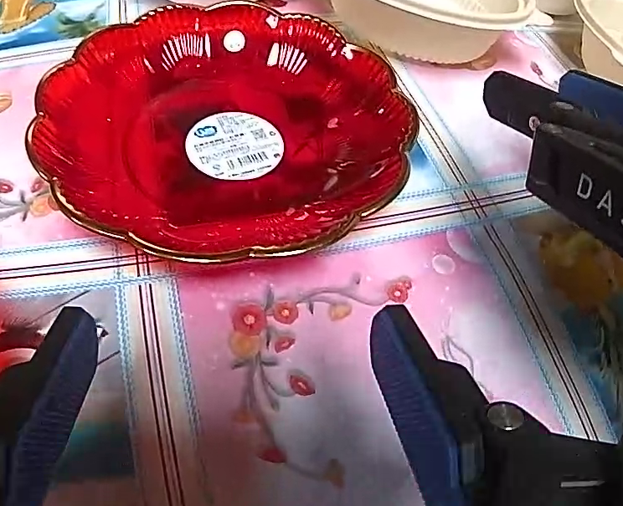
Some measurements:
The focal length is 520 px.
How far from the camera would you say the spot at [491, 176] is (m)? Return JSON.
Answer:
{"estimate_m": 0.242}
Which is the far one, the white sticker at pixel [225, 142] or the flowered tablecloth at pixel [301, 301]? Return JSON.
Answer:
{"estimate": "white sticker"}
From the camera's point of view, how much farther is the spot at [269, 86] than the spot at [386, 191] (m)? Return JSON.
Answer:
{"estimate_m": 0.068}
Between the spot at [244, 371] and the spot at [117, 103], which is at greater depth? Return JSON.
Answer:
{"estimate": "spot at [117, 103]"}
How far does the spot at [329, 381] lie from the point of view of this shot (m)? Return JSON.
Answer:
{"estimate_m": 0.172}
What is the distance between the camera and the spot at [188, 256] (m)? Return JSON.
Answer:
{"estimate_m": 0.160}
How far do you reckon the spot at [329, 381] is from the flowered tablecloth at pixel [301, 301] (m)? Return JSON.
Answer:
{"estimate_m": 0.033}
